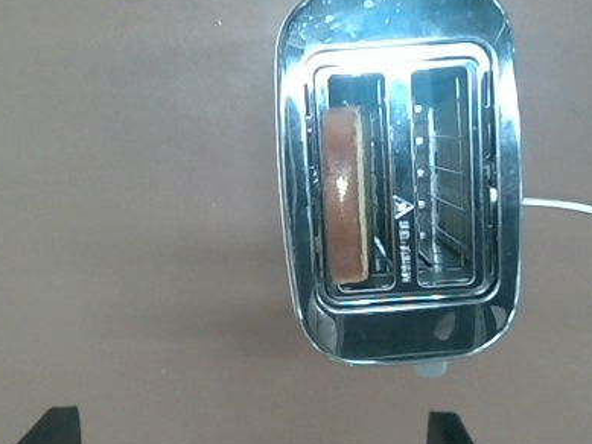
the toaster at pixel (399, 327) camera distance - 15 inches
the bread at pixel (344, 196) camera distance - 13 inches
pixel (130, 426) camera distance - 24 inches
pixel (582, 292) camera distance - 23 inches
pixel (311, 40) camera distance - 14 inches
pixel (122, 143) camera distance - 22 inches
